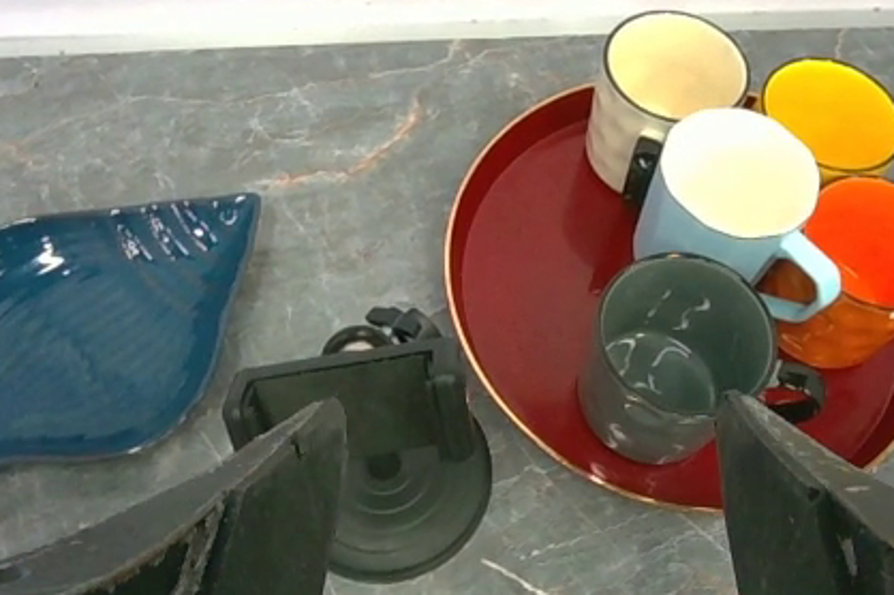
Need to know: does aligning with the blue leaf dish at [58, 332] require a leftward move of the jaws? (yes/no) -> yes
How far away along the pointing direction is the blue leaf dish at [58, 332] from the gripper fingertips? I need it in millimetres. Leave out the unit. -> 198
